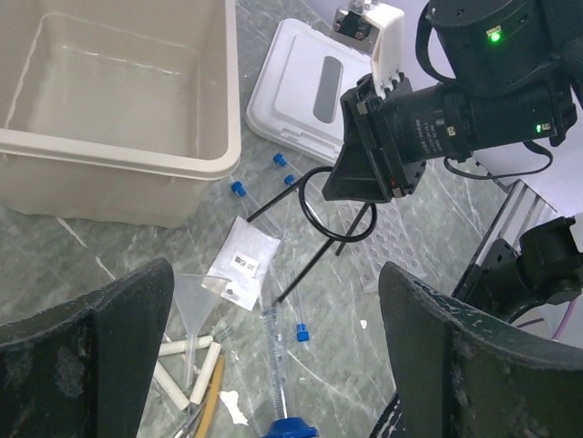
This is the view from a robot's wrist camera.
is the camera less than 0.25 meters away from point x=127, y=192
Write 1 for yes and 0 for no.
0
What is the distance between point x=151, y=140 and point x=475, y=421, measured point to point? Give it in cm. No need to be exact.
Around 46 centimeters.
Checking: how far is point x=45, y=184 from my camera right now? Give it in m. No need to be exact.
About 0.31 meters from the camera.
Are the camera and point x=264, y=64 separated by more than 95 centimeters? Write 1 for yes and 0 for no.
0
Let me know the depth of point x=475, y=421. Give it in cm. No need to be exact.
Its depth is about 7 centimeters.
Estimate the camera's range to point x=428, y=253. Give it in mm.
I'd estimate 558 millimeters.
